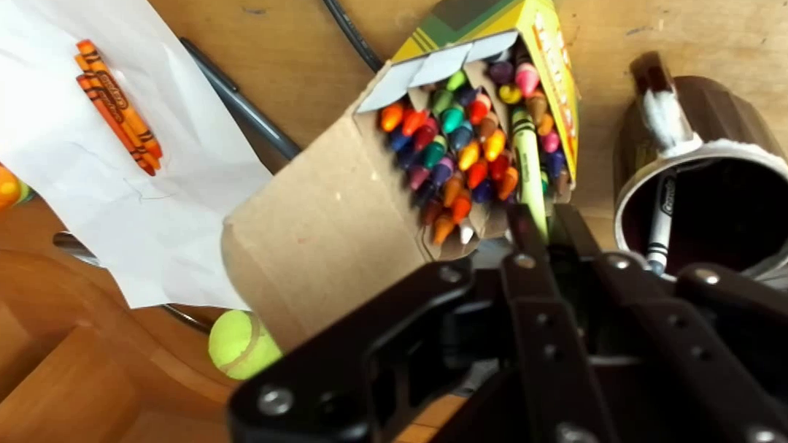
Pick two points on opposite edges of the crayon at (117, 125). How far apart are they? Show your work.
True span ≈ 8.3 cm
Endpoints: (81, 75), (153, 175)
Apparent span = sqrt((153 - 81)^2 + (175 - 75)^2) = 123 px
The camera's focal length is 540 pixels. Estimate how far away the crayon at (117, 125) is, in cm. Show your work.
Distance = focal length * true span / apparent span = 540 * 8.3 / 123 = 36.4 cm
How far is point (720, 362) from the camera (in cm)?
8.6
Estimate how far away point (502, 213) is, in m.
0.222
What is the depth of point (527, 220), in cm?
15.2
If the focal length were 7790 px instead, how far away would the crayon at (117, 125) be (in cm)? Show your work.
Distance = focal length * true span / apparent span = 7790 * 8.3 / 123 = 525.7 cm
